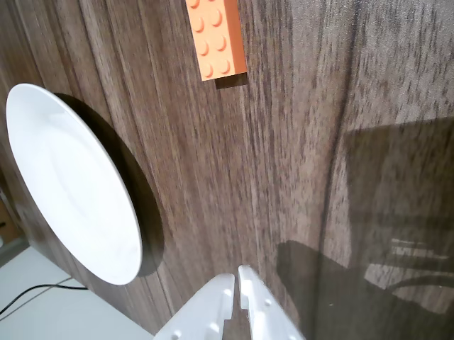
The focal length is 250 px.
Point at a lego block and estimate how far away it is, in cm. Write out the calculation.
Location: (217, 36)
Endpoints: (193, 40), (241, 34)
Size in the image = √((241 − 193)² + (40 − 34)²) = 48 px
Real size ≈ 2.0 cm
Depth = focal length × real size ÷ size in the image = 250 × 2.0 ÷ 48 = 10.4 cm
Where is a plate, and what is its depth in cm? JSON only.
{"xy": [70, 181], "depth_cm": 25.6}
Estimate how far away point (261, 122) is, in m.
0.11
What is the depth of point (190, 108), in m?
0.13
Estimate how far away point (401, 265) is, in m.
0.10
